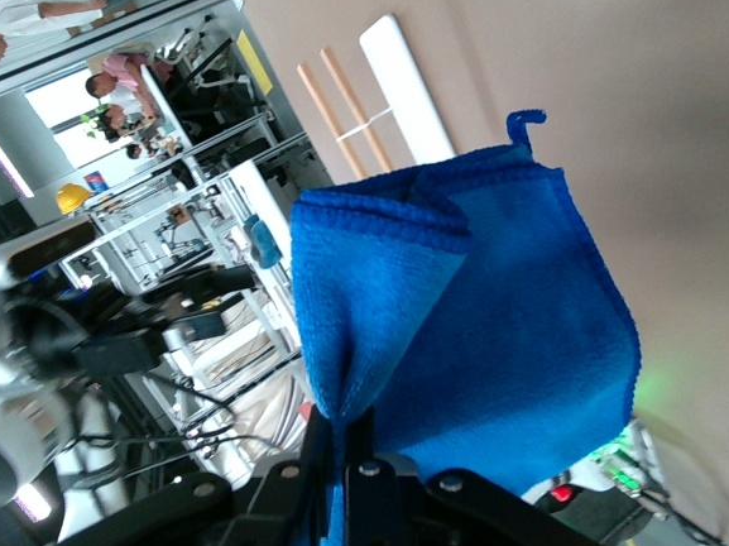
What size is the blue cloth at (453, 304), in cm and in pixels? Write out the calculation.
Real size ≈ 12.0 cm
Edge pixels: (403, 170), (524, 492)
Size in the image = √((524 - 403)² + (492 - 170)²) = 344 px
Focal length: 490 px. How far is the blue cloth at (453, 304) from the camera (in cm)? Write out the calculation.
Distance = focal length · real size / size in the image = 490 · 12.0 / 344 = 17.1 cm
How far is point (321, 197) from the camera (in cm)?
13.8
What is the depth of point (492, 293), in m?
0.169
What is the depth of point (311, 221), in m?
0.136
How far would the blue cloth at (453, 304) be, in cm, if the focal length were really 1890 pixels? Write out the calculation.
Distance = focal length · real size / size in the image = 1890 · 12.0 / 344 = 65.9 cm
